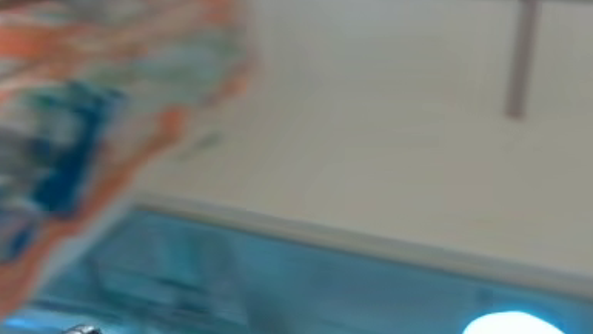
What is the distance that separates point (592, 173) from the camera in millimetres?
1375

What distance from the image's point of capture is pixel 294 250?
1.541 m

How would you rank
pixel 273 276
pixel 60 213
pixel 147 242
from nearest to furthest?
pixel 60 213 < pixel 273 276 < pixel 147 242

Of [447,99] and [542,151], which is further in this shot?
[447,99]

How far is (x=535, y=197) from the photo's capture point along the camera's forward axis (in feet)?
4.408

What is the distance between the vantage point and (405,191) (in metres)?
1.448

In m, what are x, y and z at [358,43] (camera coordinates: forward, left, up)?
(1.754, -0.219, 0.428)

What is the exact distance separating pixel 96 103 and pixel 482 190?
1108 millimetres

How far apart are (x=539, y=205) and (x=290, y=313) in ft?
4.588

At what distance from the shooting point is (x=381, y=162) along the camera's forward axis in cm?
155.6

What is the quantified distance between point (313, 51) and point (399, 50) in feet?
1.068

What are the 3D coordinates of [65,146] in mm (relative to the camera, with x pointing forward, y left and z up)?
(1360, 598, 50)

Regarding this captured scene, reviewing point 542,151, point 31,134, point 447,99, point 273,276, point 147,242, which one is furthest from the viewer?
point 147,242

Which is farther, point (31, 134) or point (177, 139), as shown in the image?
point (177, 139)

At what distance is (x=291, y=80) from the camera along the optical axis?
192.3 cm

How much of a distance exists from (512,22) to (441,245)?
0.736 m

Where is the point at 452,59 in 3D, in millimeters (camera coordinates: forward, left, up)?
(1617, -512, 353)

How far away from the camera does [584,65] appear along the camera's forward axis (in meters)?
1.438

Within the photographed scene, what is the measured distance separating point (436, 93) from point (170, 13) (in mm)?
901

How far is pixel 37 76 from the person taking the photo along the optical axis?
1.261 meters

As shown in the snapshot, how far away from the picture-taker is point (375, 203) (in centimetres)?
143.4

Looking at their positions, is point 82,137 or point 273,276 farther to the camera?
point 273,276

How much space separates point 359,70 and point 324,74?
0.142 m
